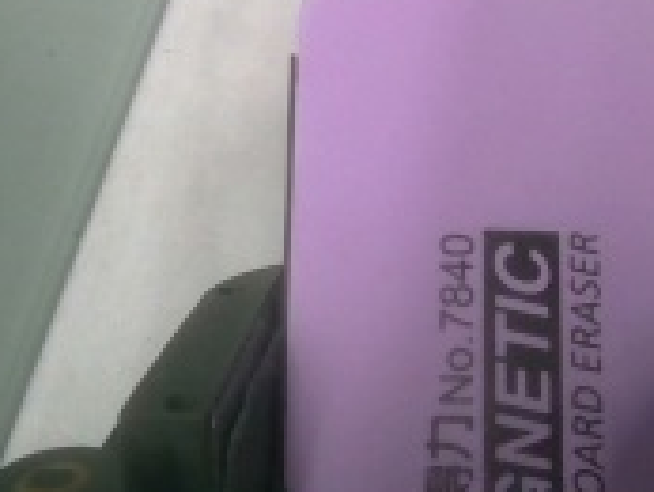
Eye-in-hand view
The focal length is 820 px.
- Tell me the distance from the camera to pixel <141, 338>. Give it in millimetres. A rough figure will do. Answer in a sentence.
- I'd estimate 127 mm.
- Tell me the distance from the camera to pixel <395, 32>. Give it in millimetres. A rough figure will do. Answer in a sentence.
- I'd estimate 84 mm.
- Tell me the distance from the camera to pixel <35, 376>. Give it in millimetres. A rough figure will do. Answer in a sentence.
- I'd estimate 126 mm.
- Tell me the distance from the camera to pixel <455, 421>. Give it in millimetres. A rough figure will do. Answer in a sentence.
- I'd estimate 75 mm.
- Tell me the distance from the camera to the purple eraser near <508, 293>. Give it in millimetres. A rough figure will do. Answer in a sentence.
- I'd estimate 78 mm.
- Tell me the distance from the camera to pixel <115, 365>. Give it in millimetres. A rough figure will do. Answer in a sentence.
- I'd estimate 126 mm.
